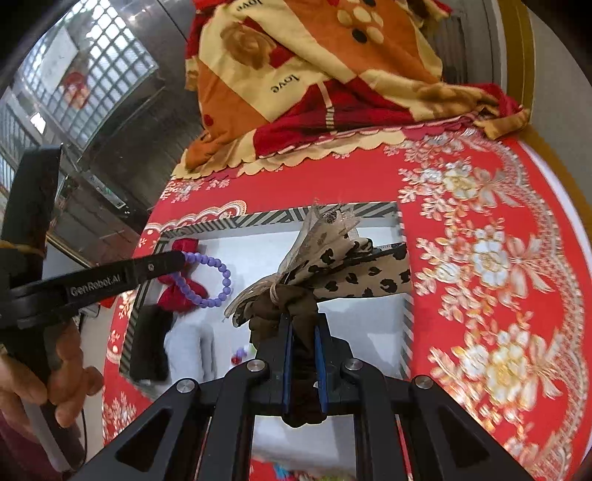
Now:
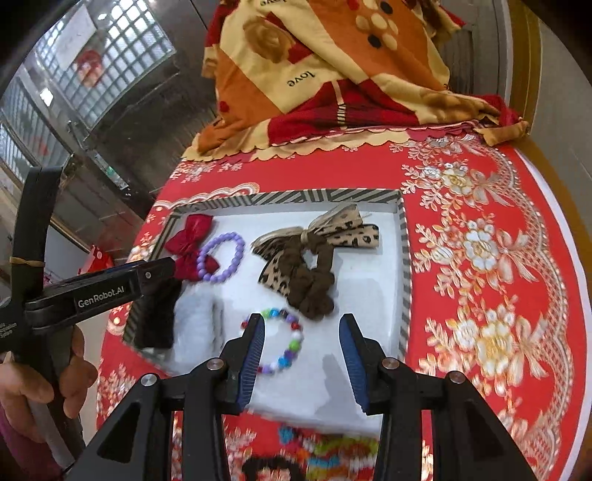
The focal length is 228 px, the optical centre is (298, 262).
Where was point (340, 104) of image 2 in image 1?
[329, 106]
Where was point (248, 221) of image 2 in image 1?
[235, 245]
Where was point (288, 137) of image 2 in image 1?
[275, 147]
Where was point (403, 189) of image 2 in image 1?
[402, 198]
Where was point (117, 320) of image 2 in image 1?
[115, 349]
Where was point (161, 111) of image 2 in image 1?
[150, 128]
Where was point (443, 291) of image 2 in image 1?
[449, 315]
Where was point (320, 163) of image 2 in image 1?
[310, 174]
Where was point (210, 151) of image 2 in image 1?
[198, 168]
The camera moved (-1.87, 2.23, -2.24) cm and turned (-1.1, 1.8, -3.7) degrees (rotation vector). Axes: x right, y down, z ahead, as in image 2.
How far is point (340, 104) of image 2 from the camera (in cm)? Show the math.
Same point in image 1: (329, 106)
Lens distortion: too large to triangulate
Depth by eye ≈ 35.5 cm
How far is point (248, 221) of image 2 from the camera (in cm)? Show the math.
Same point in image 1: (235, 245)
Lens distortion: small
With the camera's turn undone = (235, 245) rotated by (1.1, -1.8, 3.7) degrees = (228, 236)
Parallax in x = 228 - 248 = -20 px
Pixels from centre = 228 - 298 = -70 px
Depth = (focal length × move right - pixels from centre × move ahead) / parallax = (228 × (-1.87) - (-70) × (-2.24)) / (-20) = (-426.36 - 156.8) / (-20) = -583.16 / (-20) = 29.2 cm
